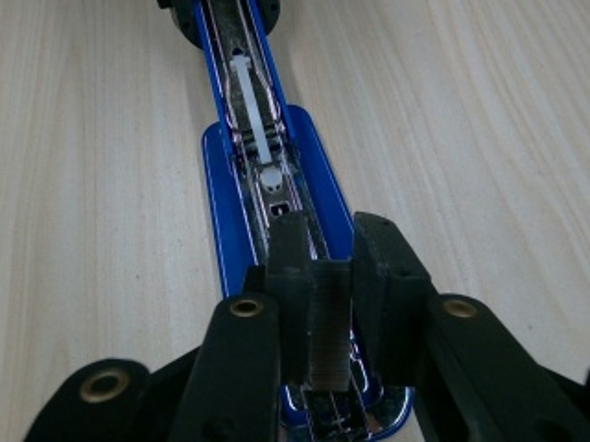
- How long would a straight line from the spot at pixel (550, 216) to the stapler near (222, 201) be (meters)? Reply in plain English.
- Looks like 0.133 meters.
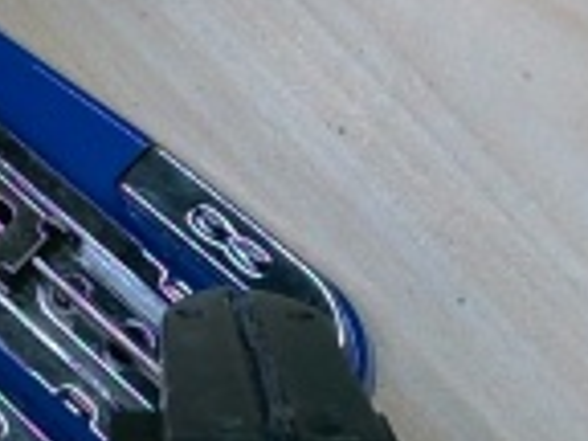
- How long would a straight line from the spot at pixel (140, 238) to the spot at pixel (475, 153) be (meters)? Reply in plain English.
- Looks like 0.058 meters.
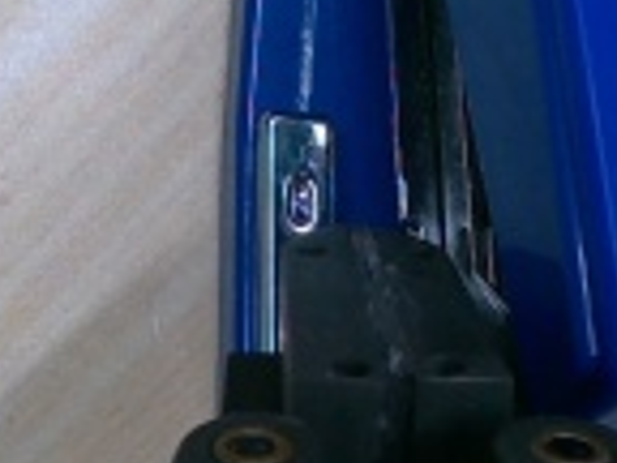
- How long would a straight line from the spot at pixel (297, 109) to the blue stapler near (589, 117) be (meters)? Reply in plain English.
- Looks like 0.044 meters.
